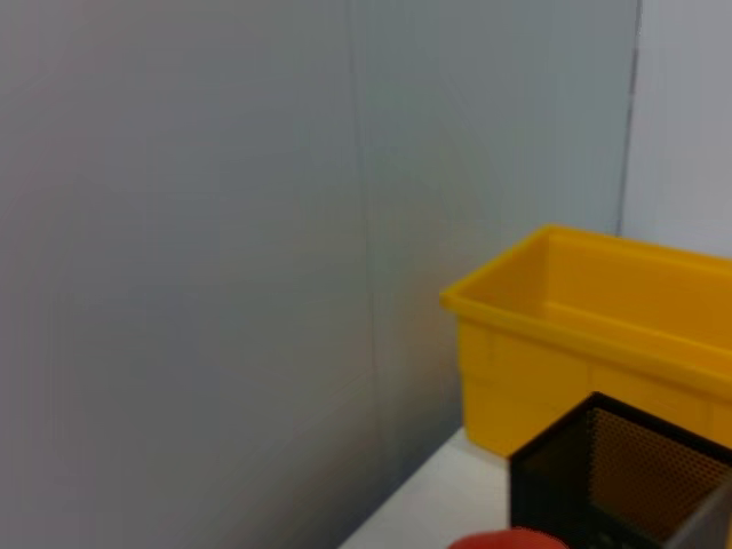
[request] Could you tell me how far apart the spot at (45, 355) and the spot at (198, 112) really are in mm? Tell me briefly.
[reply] 124mm
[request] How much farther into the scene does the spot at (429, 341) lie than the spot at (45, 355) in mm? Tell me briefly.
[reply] 216mm behind.
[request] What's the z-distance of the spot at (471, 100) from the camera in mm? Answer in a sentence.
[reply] It's roughly 478mm from the lens.
